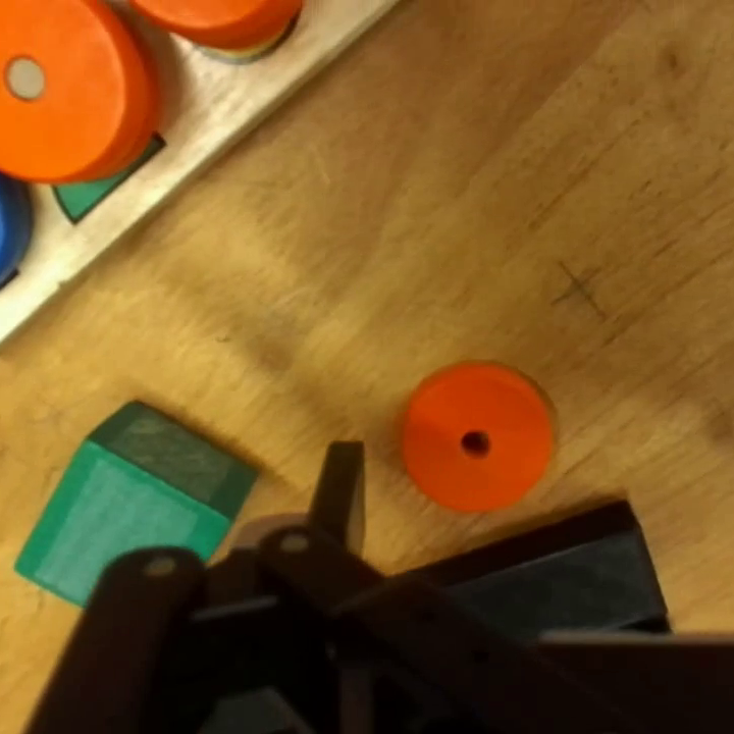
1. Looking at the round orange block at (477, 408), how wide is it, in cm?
3.5
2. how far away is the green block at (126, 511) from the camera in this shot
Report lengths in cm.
16.0
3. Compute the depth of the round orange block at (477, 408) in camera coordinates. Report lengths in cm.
16.7
